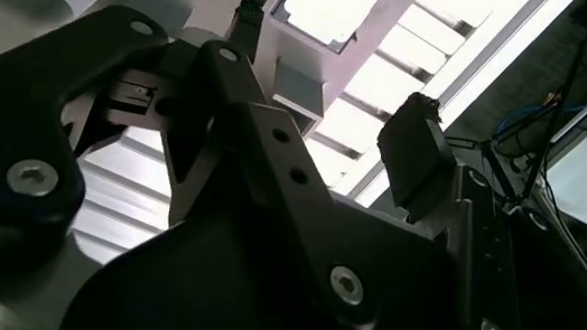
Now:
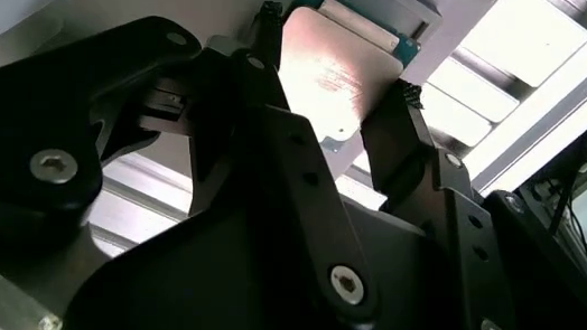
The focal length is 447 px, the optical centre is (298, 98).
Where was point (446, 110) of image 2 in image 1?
[413, 45]
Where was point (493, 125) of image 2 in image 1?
[447, 57]
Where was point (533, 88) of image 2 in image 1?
[475, 28]
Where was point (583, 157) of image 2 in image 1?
[553, 128]
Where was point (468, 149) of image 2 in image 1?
[431, 76]
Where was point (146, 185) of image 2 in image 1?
hidden
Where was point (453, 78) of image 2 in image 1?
[416, 21]
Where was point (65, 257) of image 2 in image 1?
on the gripper
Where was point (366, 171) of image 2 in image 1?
[357, 96]
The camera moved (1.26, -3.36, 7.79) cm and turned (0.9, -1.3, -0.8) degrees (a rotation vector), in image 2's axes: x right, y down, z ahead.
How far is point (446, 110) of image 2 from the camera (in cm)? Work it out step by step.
Match in image 1: (413, 45)
Lens distortion: small
With the camera's turn undone = (413, 45) rotated by (-0.9, 1.3, 0.8) degrees = (424, 53)
Parallax in y = 53 - 110 = -57 px
Pixels from centre = 53 - 98 = -45 px
Depth = (focal length * move down - pixels from centre * move ahead) / parallax = (447 * (-3.36) - (-45) * 7.79) / (-57) = (-1501.92 - (-350.55)) / (-57) = -1151.37 / (-57) = 20.2 cm
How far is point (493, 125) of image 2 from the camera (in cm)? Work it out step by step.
Match in image 1: (447, 57)
Lens distortion: small
With the camera's turn undone = (447, 57) rotated by (-0.9, 1.3, 0.8) degrees = (459, 66)
Parallax in y = 66 - 125 = -59 px
Pixels from centre = 66 - 98 = -32 px
Depth = (focal length * move down - pixels from centre * move ahead) / parallax = (447 * (-3.36) - (-32) * 7.79) / (-59) = (-1501.92 - (-249.28)) / (-59) = -1252.64 / (-59) = 21.2 cm
